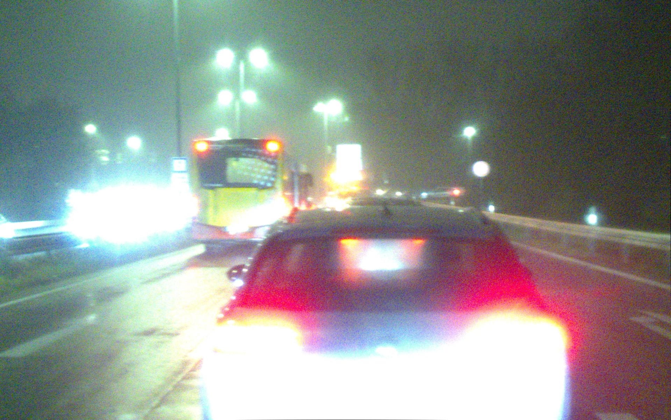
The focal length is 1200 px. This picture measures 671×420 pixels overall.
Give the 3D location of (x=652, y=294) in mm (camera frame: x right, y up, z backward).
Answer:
(5143, -1415, -19274)

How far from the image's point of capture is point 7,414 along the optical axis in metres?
8.49

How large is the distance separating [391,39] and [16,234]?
708 inches

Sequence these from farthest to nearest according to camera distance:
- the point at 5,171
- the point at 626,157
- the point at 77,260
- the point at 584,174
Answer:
the point at 5,171 → the point at 584,174 → the point at 626,157 → the point at 77,260

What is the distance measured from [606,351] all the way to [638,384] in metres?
2.04

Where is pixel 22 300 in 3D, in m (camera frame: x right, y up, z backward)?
(-4.57, -1.39, -17.62)

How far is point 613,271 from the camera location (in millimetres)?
25500

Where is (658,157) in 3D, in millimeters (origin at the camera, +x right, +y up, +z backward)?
(12828, 1904, -47282)

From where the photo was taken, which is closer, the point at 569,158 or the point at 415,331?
the point at 415,331

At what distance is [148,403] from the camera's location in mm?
9011

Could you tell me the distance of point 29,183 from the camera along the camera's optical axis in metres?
68.9

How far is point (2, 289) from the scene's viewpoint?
19.4m

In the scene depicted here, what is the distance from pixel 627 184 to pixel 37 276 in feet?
98.0

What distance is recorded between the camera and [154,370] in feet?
35.3

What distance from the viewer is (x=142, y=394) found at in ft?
30.7

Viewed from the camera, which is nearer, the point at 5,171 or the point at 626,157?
the point at 626,157

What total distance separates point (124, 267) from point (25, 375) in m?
15.3

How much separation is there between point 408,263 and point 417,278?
11cm

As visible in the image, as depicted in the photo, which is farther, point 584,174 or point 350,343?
point 584,174

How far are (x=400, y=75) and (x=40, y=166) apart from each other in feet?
217

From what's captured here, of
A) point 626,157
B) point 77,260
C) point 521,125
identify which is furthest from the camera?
point 521,125

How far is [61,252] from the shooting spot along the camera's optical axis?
27.6m

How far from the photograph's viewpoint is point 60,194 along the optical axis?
227 ft
